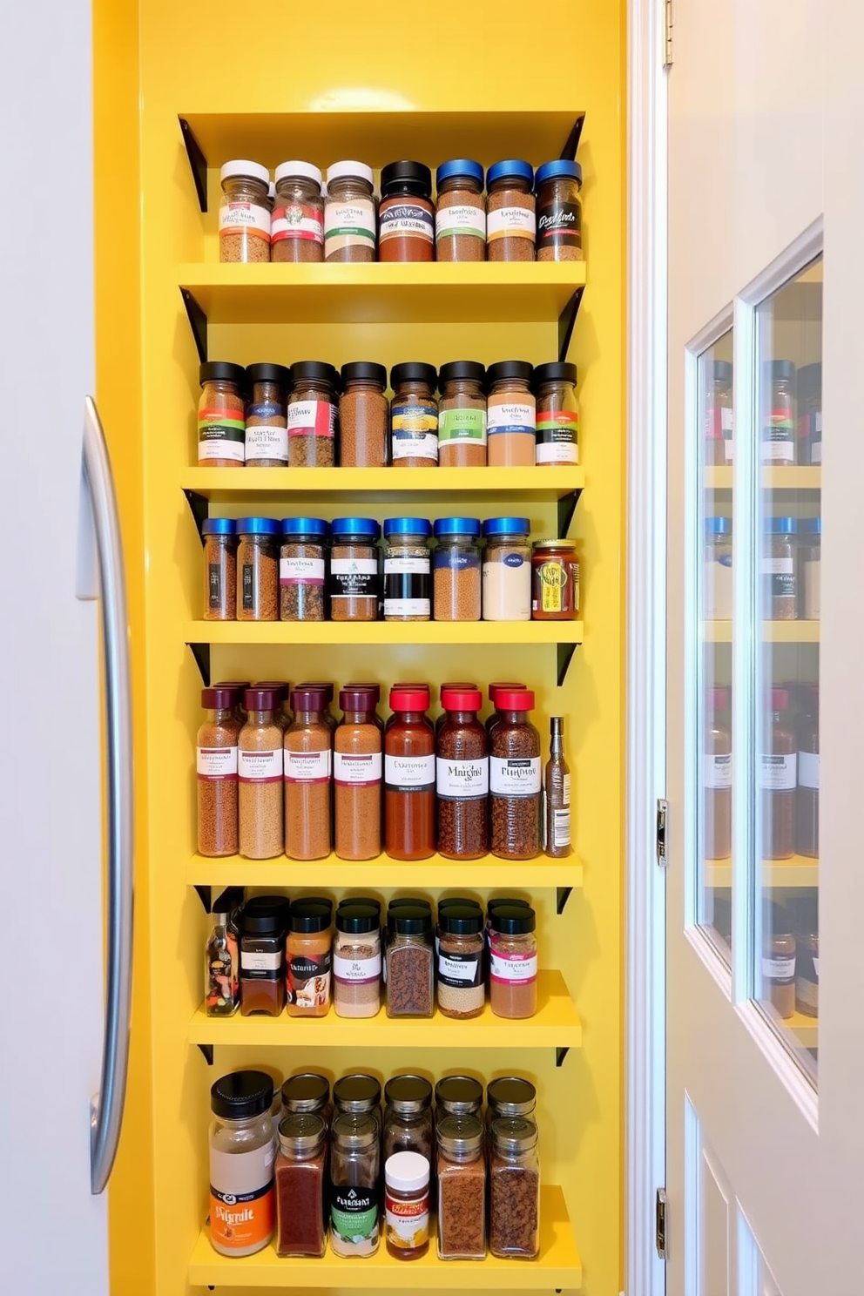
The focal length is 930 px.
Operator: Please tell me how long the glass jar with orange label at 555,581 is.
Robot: 80 mm.
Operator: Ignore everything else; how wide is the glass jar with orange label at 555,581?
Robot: 47 mm.
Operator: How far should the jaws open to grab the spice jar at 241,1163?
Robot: 64 mm.
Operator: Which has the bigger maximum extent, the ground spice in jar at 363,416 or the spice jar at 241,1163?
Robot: The spice jar.
